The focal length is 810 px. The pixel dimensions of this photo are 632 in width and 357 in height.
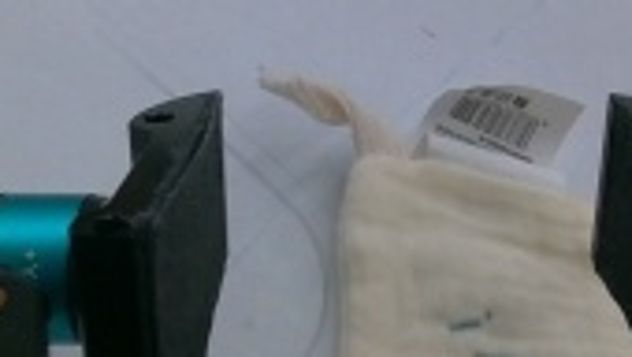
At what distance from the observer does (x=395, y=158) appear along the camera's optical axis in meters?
0.178

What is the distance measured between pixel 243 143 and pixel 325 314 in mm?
43

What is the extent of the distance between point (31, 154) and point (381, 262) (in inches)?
3.04

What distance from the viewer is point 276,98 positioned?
0.608 feet

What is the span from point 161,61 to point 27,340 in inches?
5.16

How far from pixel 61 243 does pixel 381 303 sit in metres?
0.092

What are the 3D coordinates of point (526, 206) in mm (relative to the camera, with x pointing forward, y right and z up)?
(173, 45, -6)

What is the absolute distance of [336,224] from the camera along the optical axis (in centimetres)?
16.8

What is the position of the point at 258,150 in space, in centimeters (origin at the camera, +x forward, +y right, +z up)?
(17.7, -1.2, 0.6)

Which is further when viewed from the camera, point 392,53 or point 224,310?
point 392,53

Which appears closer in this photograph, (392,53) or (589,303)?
(589,303)

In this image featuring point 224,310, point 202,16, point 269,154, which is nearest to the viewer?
point 224,310

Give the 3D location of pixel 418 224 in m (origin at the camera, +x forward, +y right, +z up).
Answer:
(0.169, 0.021, -0.010)

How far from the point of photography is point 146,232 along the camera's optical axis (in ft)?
0.239

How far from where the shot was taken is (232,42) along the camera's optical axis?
194mm

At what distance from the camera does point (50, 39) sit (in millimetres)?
191

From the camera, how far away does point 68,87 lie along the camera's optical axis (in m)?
0.183

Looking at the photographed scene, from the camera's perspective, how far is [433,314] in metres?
0.159

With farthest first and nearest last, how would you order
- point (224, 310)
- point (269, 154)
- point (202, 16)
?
point (202, 16) → point (269, 154) → point (224, 310)

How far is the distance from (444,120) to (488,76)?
0.068 feet

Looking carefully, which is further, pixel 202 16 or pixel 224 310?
pixel 202 16

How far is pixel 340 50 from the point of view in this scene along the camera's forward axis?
195 millimetres

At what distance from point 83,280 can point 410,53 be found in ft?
0.446
